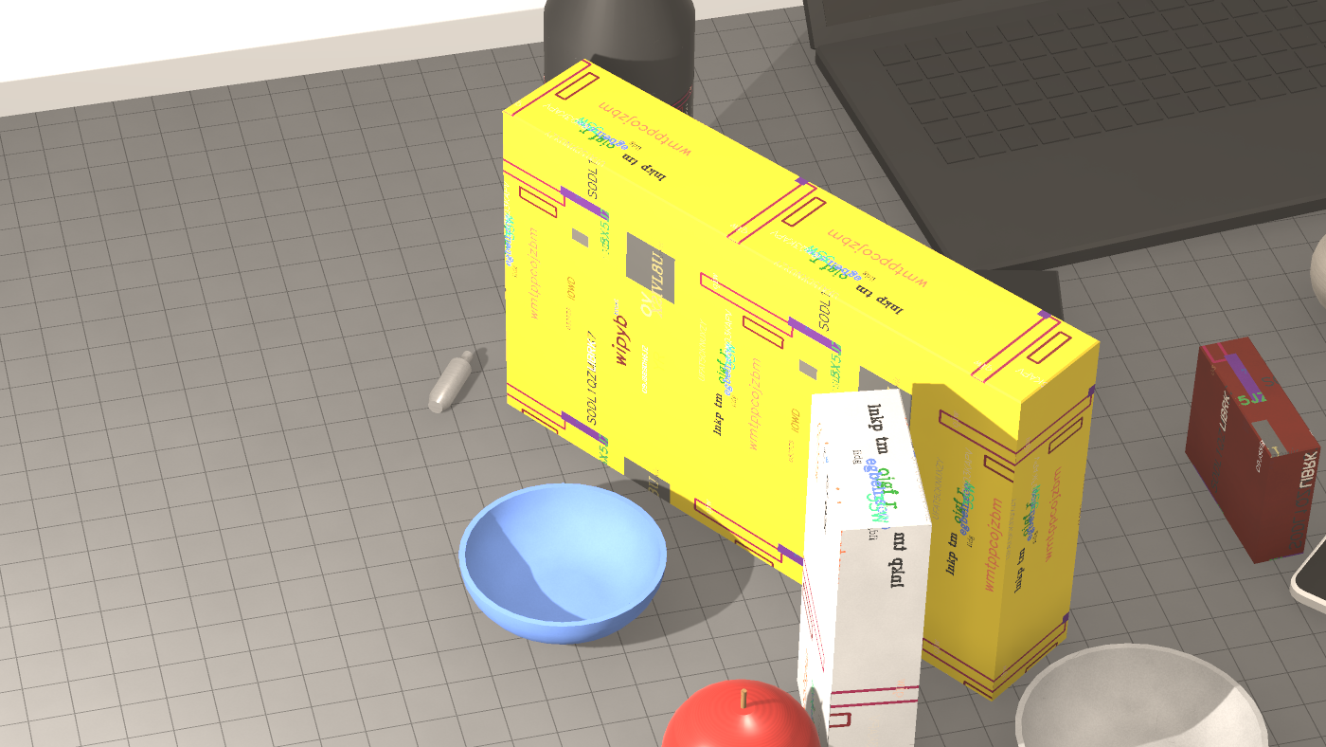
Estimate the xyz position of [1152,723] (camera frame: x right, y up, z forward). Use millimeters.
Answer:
(230, -165, 1848)

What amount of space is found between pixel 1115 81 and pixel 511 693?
576 millimetres

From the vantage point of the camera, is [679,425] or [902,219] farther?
[902,219]

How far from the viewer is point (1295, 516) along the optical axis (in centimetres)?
192.3

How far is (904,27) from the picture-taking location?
225.3 cm

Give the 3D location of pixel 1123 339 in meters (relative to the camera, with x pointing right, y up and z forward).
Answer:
(0.242, 0.018, 2.066)

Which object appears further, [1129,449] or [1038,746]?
[1129,449]

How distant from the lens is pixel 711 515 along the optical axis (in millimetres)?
1944

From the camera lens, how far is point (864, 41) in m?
2.244

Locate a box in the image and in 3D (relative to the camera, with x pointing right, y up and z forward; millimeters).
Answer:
(766, 310), at (48, 29, 1832)

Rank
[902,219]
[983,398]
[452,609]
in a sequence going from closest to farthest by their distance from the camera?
[983,398]
[452,609]
[902,219]

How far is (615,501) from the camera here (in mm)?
1919

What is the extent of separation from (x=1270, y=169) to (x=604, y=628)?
524mm

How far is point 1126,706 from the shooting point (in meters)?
1.853

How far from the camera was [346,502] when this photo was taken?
1.962m

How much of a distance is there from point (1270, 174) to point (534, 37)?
484 mm

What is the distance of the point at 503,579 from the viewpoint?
191.2cm

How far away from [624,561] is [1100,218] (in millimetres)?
372
